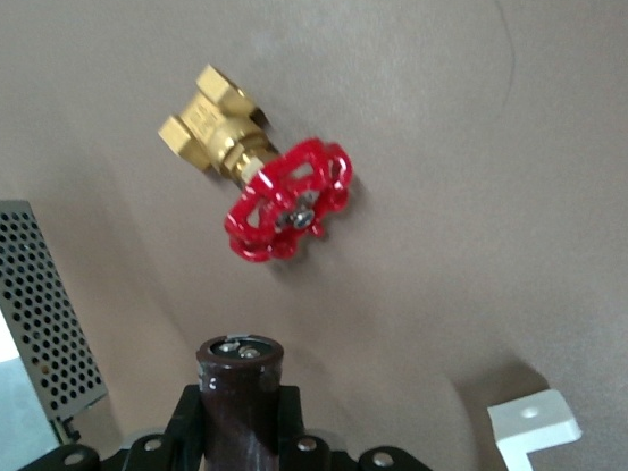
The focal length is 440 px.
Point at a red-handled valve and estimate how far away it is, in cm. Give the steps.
Location: (283, 204)
Edges: (239, 254), (342, 151)
Apparent size = √((342 − 239)² + (254 − 151)²) = 146 px
True size ≈ 5.0 cm
Depth = focal length × true size ÷ apparent size = 440 × 5.0 ÷ 146 = 15.1 cm
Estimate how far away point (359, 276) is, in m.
0.177
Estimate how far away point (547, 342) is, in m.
0.160
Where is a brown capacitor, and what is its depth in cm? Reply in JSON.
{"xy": [240, 366], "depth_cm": 14.1}
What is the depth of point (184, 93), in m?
0.188
